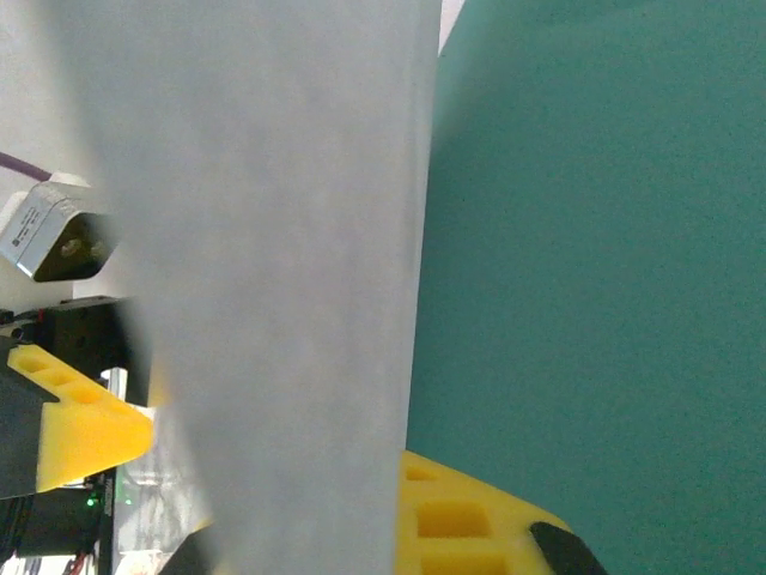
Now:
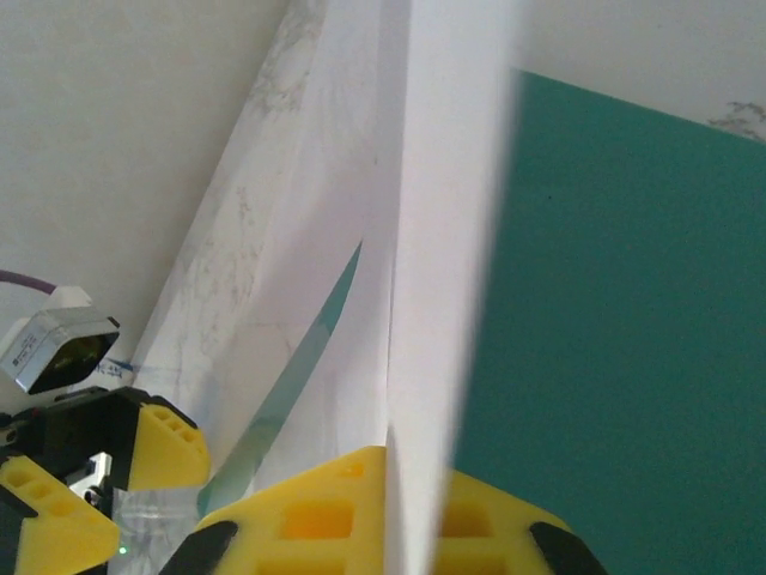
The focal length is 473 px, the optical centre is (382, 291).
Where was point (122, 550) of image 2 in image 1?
[130, 498]
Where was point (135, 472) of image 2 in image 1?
[151, 395]
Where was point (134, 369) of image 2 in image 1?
hidden
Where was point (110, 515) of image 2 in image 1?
[115, 468]
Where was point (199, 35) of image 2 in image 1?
out of view
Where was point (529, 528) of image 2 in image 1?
on the gripper
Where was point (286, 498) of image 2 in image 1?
on the gripper
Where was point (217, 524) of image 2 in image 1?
on the gripper
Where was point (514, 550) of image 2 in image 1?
on the gripper
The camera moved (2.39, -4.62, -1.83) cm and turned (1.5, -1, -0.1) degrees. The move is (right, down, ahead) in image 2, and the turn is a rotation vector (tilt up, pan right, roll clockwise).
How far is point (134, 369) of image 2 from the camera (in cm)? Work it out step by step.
Match in image 1: hidden, so can't triangulate
Depth ≈ 64.7 cm
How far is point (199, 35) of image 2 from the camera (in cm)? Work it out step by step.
Match in image 1: out of view, so can't triangulate
Depth ≈ 56.3 cm
